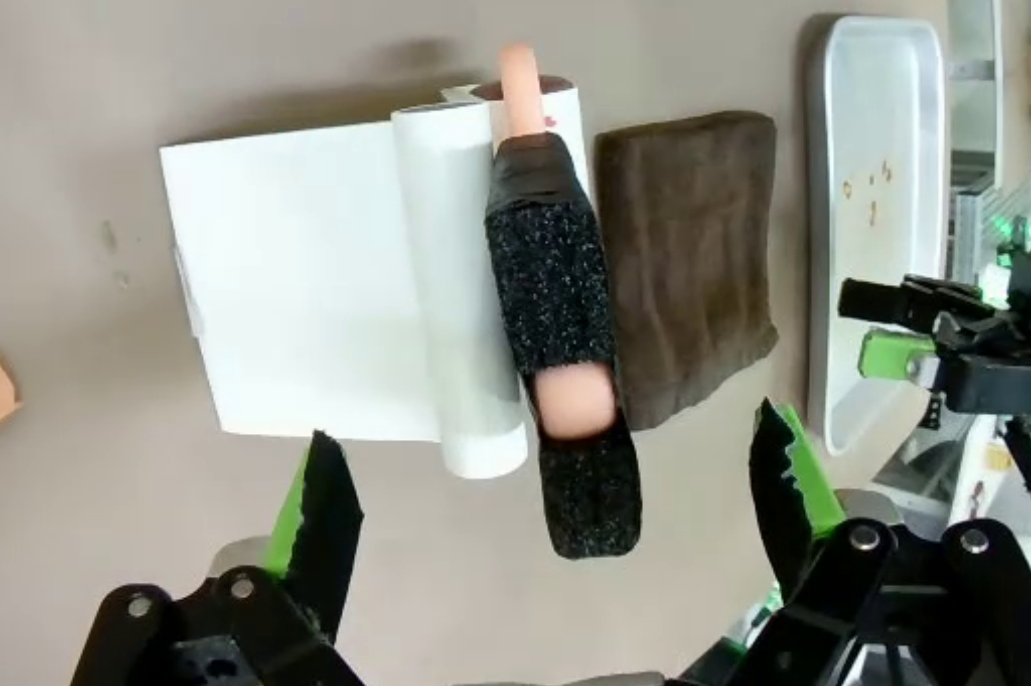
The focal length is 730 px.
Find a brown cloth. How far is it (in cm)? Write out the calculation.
Location: (683, 186)
Edge pixels: (685, 122), (688, 407)
Apparent span = sqrt((688 - 685)**2 + (407 - 122)**2) = 285 px
True span ~ 16.8 cm
Distance from the camera = focal length * true span / apparent span = 730 * 16.8 / 285 = 43.0 cm
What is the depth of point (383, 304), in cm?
21.1
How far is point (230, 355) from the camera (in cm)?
23.2
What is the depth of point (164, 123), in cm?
21.7
